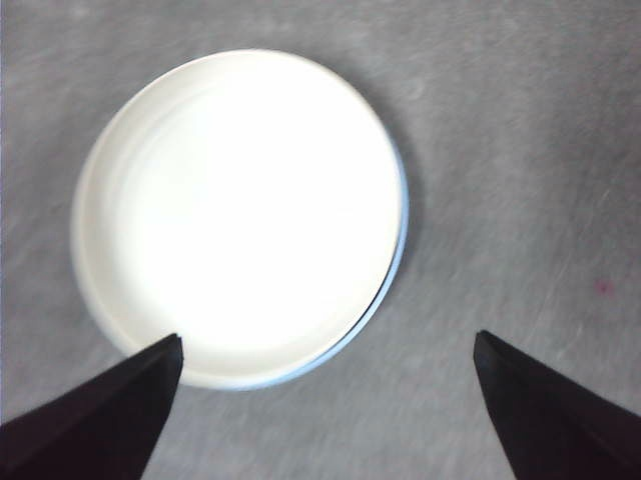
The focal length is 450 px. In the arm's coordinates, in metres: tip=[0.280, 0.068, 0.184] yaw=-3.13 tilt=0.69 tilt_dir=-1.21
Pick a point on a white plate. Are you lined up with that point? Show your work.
White plate: pixel (241, 209)
Spot straight below the gripper: (398, 355)
Offset right in the picture ≈ -0.103 m
Offset up in the picture ≈ 0.096 m
Picture right, in the arm's axes = (cos(yaw), sin(yaw)) = (cos(-3.13), sin(-3.13)) = (-1.000, -0.012)
Picture up, in the arm's axes = (-sin(yaw), cos(yaw)) = (0.012, -1.000)
Move = offset right × picture right + offset up × picture up = -0.103 × (-1.000, -0.012) + 0.096 × (0.012, -1.000) = (0.104, -0.095) m
Target = tip + move = (0.280, 0.068) + (0.104, -0.095) = (0.384, -0.027) m
Length of the move = √(0.104² + (-0.095)²) = 0.141 m
Lined up (within 0.02 m)? 0.141 ≥ 0.02, so no
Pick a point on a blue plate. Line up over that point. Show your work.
Blue plate: pixel (397, 262)
Spot straight below the gripper: (398, 355)
Offset right in the picture ≈ 0.004 m
Offset up in the picture ≈ 0.052 m
Picture right, in the arm's axes = (cos(yaw), sin(yaw)) = (cos(-3.13), sin(-3.13)) = (-1.000, -0.012)
Picture up, in the arm's axes = (-sin(yaw), cos(yaw)) = (0.012, -1.000)
Move = offset right × picture right + offset up × picture up = 0.004 × (-1.000, -0.012) + 0.052 × (0.012, -1.000) = (-0.003, -0.052) m
Target = tip + move = (0.280, 0.068) + (-0.003, -0.052) = (0.277, 0.016) m
Length of the move = √((-0.003)² + (-0.052)²) = 0.052 m
Lined up before the move (within 0.02 m)? 0.052 ≥ 0.02, so no
